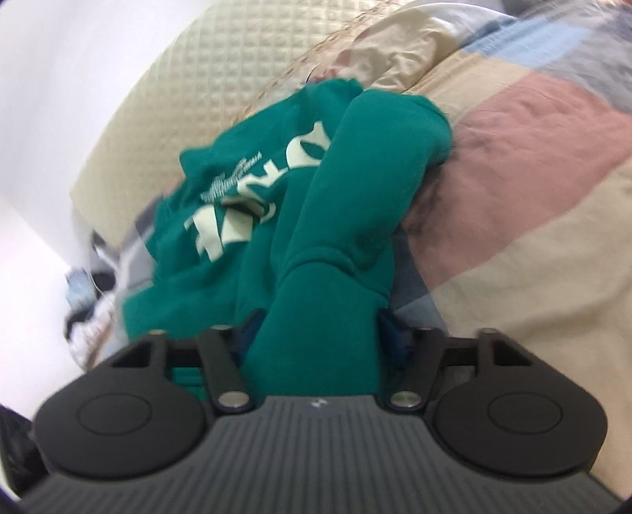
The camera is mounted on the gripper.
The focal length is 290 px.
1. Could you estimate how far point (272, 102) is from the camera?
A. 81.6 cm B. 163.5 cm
A
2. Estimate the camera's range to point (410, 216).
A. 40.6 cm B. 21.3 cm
B
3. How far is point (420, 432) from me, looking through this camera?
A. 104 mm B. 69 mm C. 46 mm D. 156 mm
C
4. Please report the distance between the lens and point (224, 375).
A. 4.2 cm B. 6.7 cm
B
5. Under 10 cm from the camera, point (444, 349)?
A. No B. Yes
B
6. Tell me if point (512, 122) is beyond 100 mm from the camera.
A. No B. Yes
B
